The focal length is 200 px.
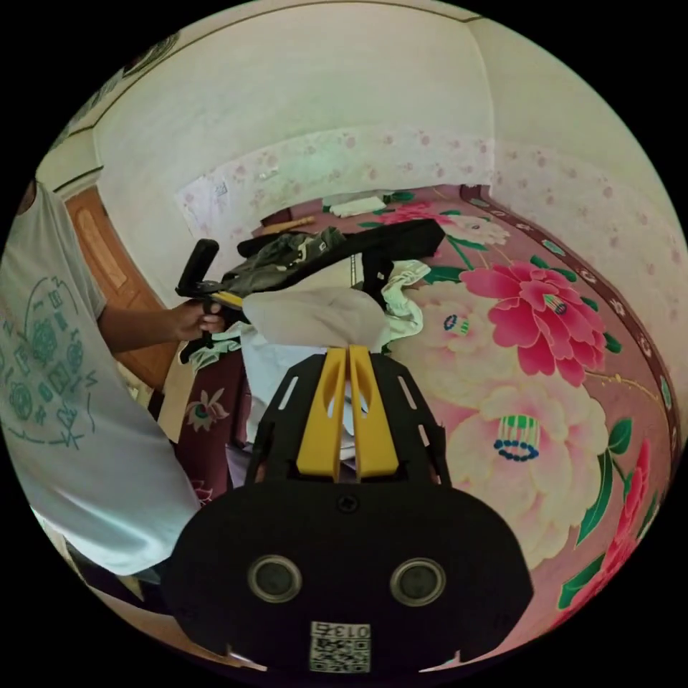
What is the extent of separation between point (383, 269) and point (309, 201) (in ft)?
3.970

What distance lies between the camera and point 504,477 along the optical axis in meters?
0.239

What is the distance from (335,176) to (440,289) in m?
1.221

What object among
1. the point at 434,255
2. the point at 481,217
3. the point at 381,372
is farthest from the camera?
the point at 481,217

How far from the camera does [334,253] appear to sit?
55.2 centimetres

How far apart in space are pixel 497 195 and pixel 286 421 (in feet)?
6.361

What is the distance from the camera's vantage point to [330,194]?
3.975ft

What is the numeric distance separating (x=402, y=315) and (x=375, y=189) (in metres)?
1.295

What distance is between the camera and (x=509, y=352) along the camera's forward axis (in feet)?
1.253

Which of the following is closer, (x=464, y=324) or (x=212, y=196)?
(x=464, y=324)

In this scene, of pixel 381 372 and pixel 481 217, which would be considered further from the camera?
pixel 481 217

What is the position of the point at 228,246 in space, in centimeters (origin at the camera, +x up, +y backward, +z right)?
(89.2, -142.5, -99.6)

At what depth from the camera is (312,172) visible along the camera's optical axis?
3.504ft

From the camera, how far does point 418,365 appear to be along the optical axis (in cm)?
40.9

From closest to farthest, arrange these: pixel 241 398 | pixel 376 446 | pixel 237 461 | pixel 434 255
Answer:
1. pixel 376 446
2. pixel 237 461
3. pixel 241 398
4. pixel 434 255

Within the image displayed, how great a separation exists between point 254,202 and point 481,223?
1.538 metres

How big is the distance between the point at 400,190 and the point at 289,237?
1.086 meters

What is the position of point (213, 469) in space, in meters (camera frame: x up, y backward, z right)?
(-0.246, -0.325, -0.274)

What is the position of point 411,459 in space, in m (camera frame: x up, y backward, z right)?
(-0.037, -0.061, 0.022)

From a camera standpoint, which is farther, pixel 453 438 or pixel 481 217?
pixel 481 217

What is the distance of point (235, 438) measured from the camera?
1.189 ft

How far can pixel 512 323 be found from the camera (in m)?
0.428
